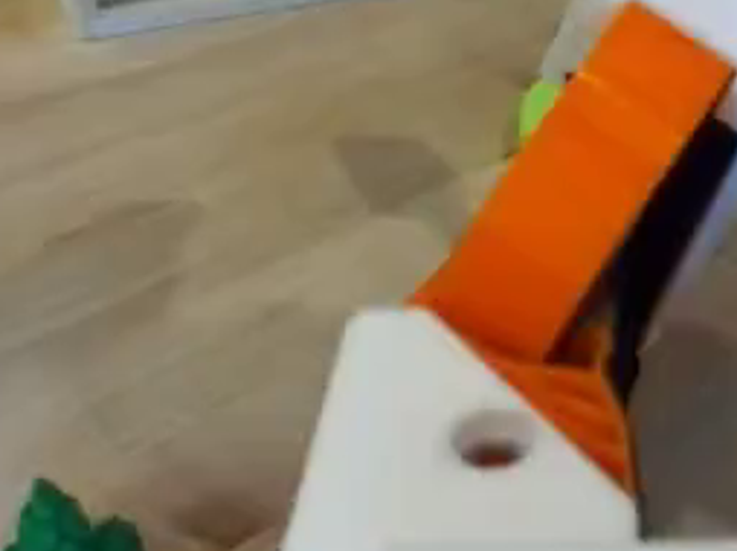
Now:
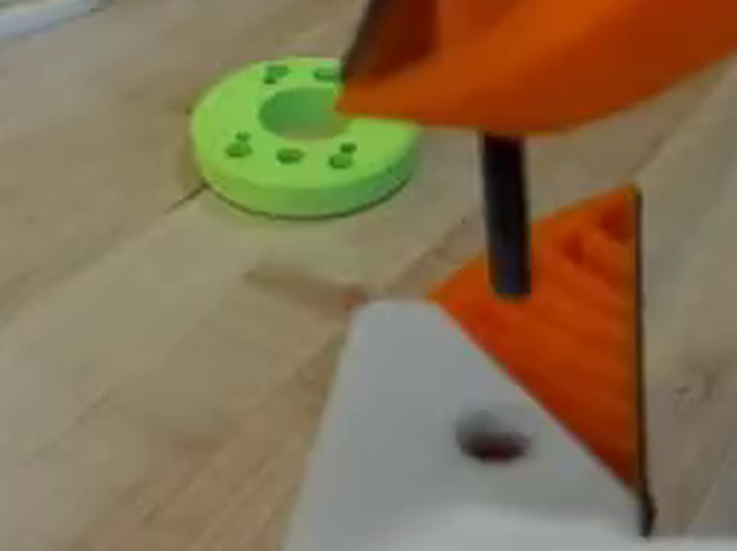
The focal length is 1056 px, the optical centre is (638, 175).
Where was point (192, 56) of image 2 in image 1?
[527, 33]
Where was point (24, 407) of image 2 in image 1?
[355, 302]
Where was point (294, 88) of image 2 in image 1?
hidden
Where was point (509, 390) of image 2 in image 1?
moved
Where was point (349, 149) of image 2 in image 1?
hidden
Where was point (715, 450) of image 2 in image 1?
out of view
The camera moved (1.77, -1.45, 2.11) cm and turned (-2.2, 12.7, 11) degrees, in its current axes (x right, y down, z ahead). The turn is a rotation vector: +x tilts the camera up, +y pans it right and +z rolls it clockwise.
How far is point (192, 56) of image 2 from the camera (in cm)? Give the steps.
In image 1: (527, 33)
Lens distortion: small
With the camera's turn undone = (527, 33) rotated by (2.2, -12.7, -11) degrees = (249, 32)
Parallax in x = 249 - 192 = 57 px
Pixels from centre = 249 - 638 = -389 px
Depth = (focal length × move right - pixels from centre × move ahead) / parallax = (1056 × 1.77 - (-389) × 2.11) / 57 = (1869.12 - (-820.79)) / 57 = 2689.91 / 57 = 47.2 cm
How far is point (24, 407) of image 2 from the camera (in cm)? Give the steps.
In image 1: (355, 302)
Lens distortion: small
With the camera's turn undone = (355, 302) rotated by (2.2, -12.7, -11) degrees = (117, 350)
Parallax in x = 117 - 24 = 93 px
Pixels from centre = 117 - 638 = -521 px
Depth = (focal length × move right - pixels from centre × move ahead) / parallax = (1056 × 1.77 - (-521) × 2.11) / 93 = (1869.12 - (-1099.31)) / 93 = 2968.43 / 93 = 31.9 cm
